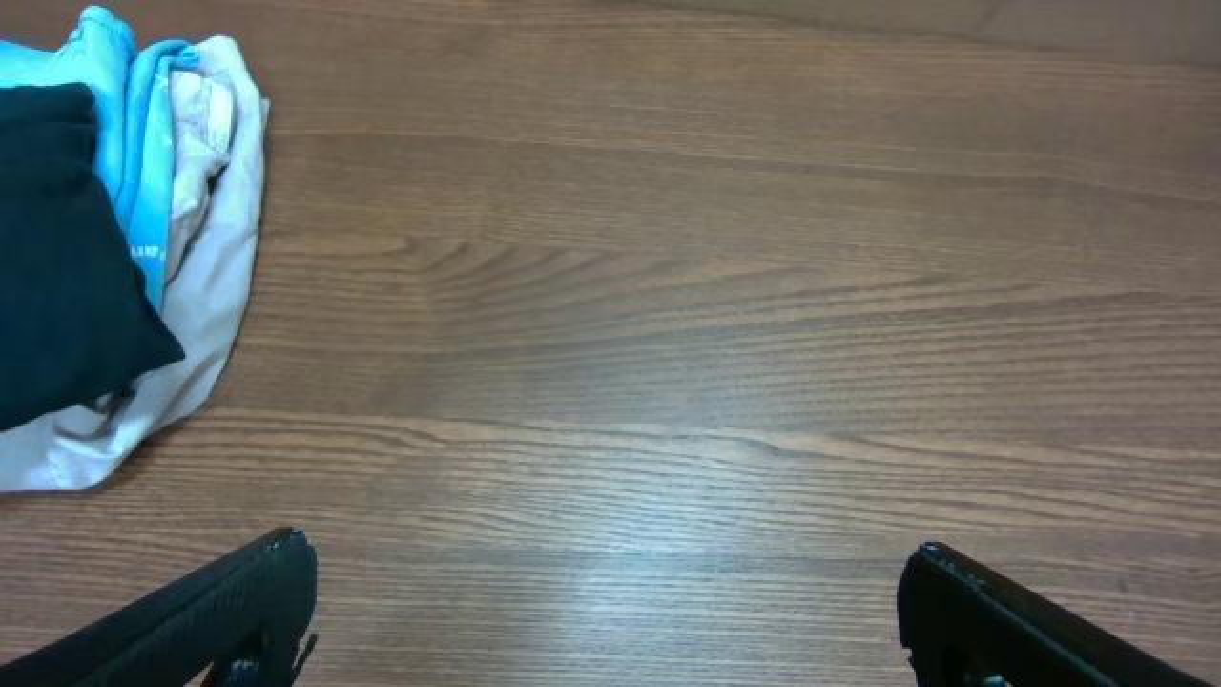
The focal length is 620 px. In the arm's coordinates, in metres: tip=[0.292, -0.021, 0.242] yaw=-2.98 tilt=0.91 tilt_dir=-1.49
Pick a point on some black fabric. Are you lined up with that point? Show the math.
Black fabric: at (86, 336)
Where the gripper would land, going straight down: (553, 618)
Offset right in the picture ≈ -0.201 m
Offset up in the picture ≈ 0.101 m
Picture right, in the arm's axes = (cos(yaw), sin(yaw)) = (cos(-2.98), sin(-2.98)) = (-0.987, -0.161)
Picture up, in the arm's axes = (-sin(yaw), cos(yaw)) = (0.161, -0.987)
Move = offset right × picture right + offset up × picture up = -0.201 × (-0.987, -0.161) + 0.101 × (0.161, -0.987) = (0.215, -0.067) m
New position = tip + move = (0.292, -0.021) + (0.215, -0.067) = (0.507, -0.088) m
Length of the move = √(0.215² + (-0.067)²) = 0.225 m
Lined up (within 0.02 m)? 0.225 ≥ 0.02, so no
